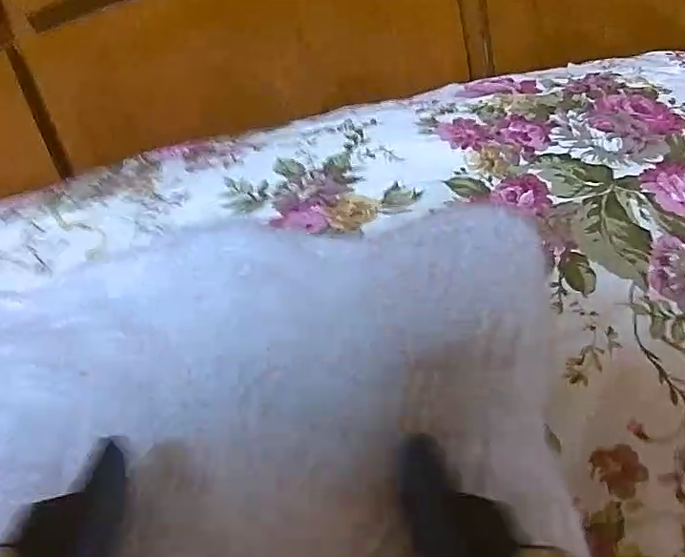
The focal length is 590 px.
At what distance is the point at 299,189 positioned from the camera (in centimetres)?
33.1

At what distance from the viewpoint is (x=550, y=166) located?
1.032 feet

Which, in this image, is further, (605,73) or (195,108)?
(195,108)

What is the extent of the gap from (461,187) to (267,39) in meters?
0.248

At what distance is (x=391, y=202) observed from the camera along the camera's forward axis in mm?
306

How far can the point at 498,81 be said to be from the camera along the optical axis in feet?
1.446

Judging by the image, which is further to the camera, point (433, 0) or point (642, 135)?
point (433, 0)

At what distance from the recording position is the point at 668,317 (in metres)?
0.211

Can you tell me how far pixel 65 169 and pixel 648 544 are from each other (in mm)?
523

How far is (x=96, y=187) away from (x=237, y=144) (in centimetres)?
10.8

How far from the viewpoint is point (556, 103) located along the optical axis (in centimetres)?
37.3

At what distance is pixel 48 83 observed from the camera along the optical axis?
1.456ft

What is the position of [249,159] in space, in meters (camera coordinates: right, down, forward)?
(-0.060, -0.078, 0.377)

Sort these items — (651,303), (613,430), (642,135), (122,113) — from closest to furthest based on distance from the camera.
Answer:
(613,430) < (651,303) < (642,135) < (122,113)

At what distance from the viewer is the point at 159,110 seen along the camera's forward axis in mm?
478

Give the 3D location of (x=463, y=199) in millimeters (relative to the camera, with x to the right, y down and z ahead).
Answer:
(62, -40, 294)

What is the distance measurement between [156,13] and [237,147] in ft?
0.482
